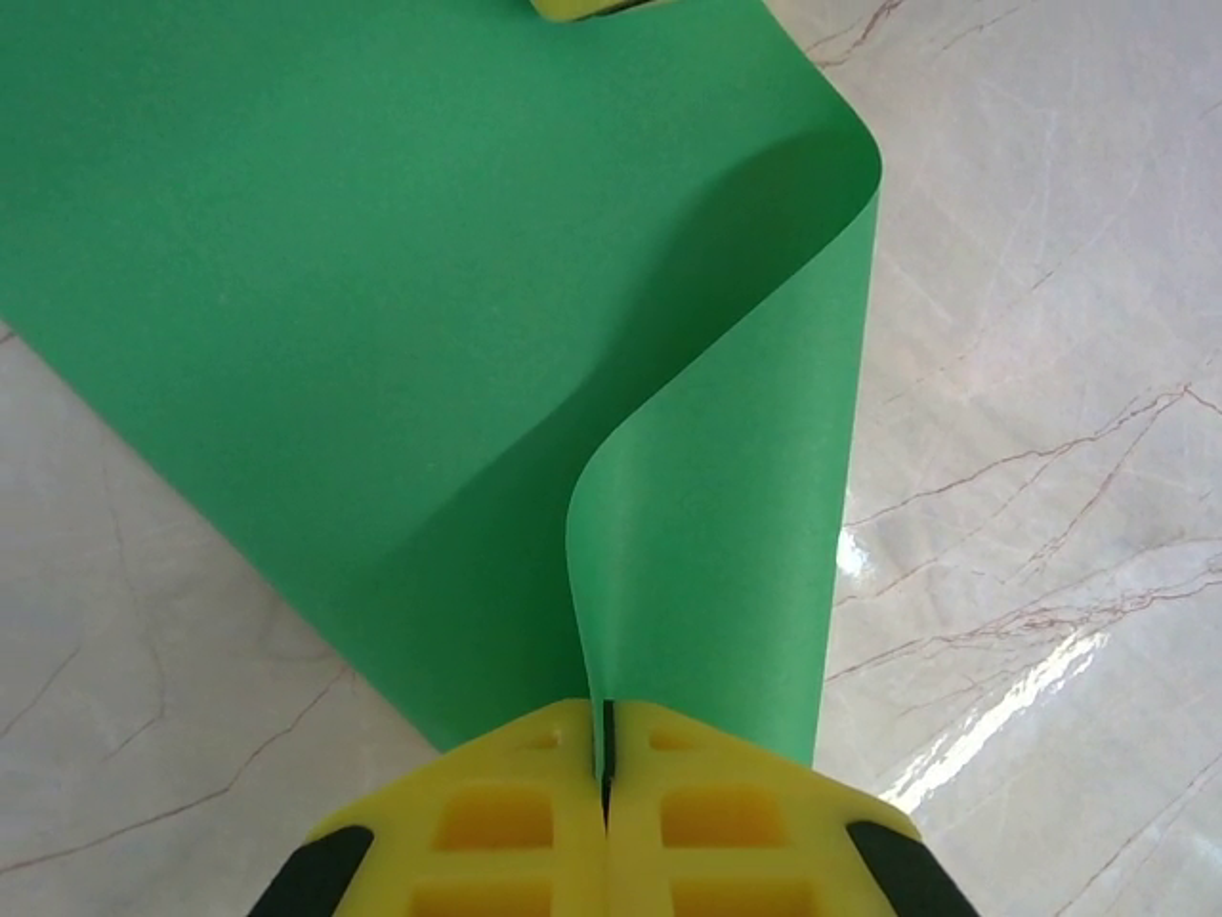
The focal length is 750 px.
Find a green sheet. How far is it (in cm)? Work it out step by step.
Position in the image: (468, 297)
Edge pixels: (65, 380), (854, 380)
Size in the image = 854 - 65 = 789 px
True size ≈ 9.8 cm
Depth = focal length · true size / size in the image = 750 · 9.8 / 789 = 9.3 cm
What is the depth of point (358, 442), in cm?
9.0
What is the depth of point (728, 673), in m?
0.103
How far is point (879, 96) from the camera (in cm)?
10.7
